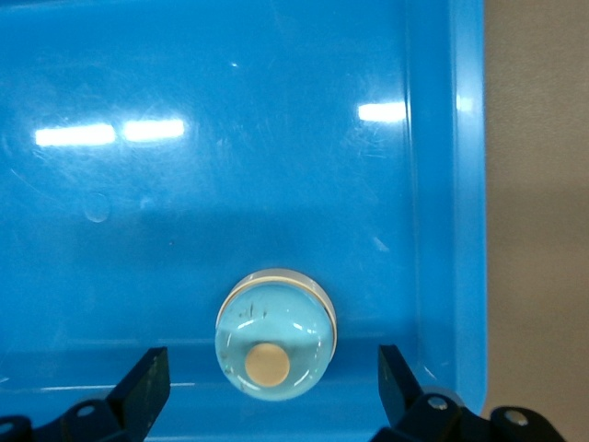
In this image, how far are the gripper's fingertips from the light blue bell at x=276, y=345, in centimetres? 0.6 cm, roughly.
